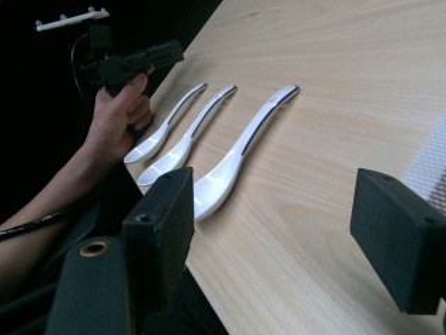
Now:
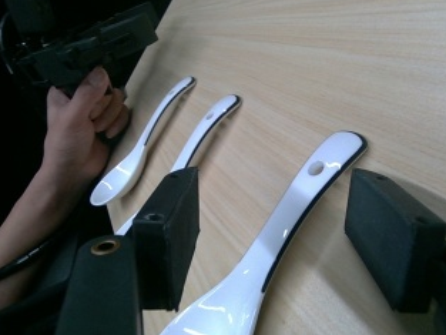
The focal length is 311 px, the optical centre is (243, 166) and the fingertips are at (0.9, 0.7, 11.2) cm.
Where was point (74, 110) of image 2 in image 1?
[118, 102]
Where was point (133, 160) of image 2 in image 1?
[158, 134]
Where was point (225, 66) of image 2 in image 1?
[228, 73]
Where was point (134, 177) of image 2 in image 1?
[158, 145]
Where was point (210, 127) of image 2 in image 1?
[214, 103]
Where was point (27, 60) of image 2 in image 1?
[93, 65]
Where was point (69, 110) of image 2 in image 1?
[114, 102]
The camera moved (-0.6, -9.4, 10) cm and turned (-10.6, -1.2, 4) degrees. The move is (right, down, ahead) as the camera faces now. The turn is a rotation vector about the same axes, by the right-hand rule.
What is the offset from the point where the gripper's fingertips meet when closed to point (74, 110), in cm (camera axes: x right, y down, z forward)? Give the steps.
In image 1: (118, 102)
Lens distortion: small
With the camera's turn undone = (118, 102) rotated by (10.6, 1.2, -4) degrees = (112, 49)
Shift in y = 49 - 110 = -61 px
Pixels from centre = 49 - 166 = -117 px
Depth = (focal length · move down - pixels from centre · move ahead) / shift = (311 · (-9.4) - (-117) · 10) / (-61) = (-2923.4 - (-1170)) / (-61) = -1753.4 / (-61) = 28.7 cm
Right of the camera = (x - centre x) · depth / focal length = (74 - 243) · 28.7 / 311 = -15.6 cm
Down from the camera = (y - centre y) · depth / focal length = (110 - 166) · 28.7 / 311 = -5.2 cm
Offset = (right, down, depth) - fingertips = (-15.6, -5.2, 28.7) - (0.9, 0.7, 11.2) = (-16.5, -5.9, 17.5) cm
Between the fingers? no
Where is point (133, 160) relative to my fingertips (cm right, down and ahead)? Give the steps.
In image 1: (158, 134)
Lens distortion: small
With the camera's turn undone = (158, 134) rotated by (10.6, 1.2, -4) degrees = (158, 81)
Shift in y = 81 - 160 = -79 px
Pixels from centre = 81 - 166 = -85 px
Depth = (focal length · move down - pixels from centre · move ahead) / shift = (311 · (-9.4) - (-85) · 10) / (-79) = (-2923.4 - (-850)) / (-79) = -2073.4 / (-79) = 26.2 cm
Right of the camera = (x - centre x) · depth / focal length = (133 - 243) · 26.2 / 311 = -9.3 cm
Down from the camera = (y - centre y) · depth / focal length = (160 - 166) · 26.2 / 311 = -0.5 cm
Offset = (right, down, depth) - fingertips = (-9.3, -0.5, 26.2) - (0.9, 0.7, 11.2) = (-10.2, -1.2, 15.0) cm
Between the fingers? no
